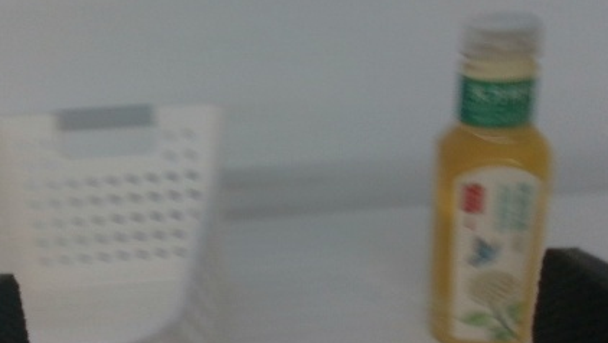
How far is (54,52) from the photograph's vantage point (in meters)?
0.56

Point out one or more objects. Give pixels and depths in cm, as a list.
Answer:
- dustbin [104, 229]: 49.1 cm

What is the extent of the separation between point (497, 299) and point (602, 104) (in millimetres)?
299

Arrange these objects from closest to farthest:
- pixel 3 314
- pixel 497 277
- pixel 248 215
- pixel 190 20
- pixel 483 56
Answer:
pixel 3 314, pixel 483 56, pixel 497 277, pixel 190 20, pixel 248 215

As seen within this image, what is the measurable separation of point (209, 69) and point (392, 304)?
0.863 ft

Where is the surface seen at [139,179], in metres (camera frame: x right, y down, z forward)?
(-0.122, 0.006, 0.475)

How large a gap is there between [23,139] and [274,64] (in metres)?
0.23

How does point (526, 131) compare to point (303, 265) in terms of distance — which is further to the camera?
point (303, 265)

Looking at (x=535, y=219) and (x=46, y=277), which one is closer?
(x=535, y=219)

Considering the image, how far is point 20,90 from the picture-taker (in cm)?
57.6

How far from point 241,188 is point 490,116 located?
32.3 cm

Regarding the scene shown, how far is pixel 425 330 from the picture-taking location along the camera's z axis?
44.3 cm

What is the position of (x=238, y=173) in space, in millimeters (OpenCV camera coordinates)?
(-64, 2, 630)

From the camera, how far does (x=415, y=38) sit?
1.908 feet

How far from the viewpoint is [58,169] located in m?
0.47

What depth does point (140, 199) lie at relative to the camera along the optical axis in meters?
0.48

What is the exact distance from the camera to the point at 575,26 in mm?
579

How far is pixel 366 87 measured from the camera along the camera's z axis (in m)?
0.60
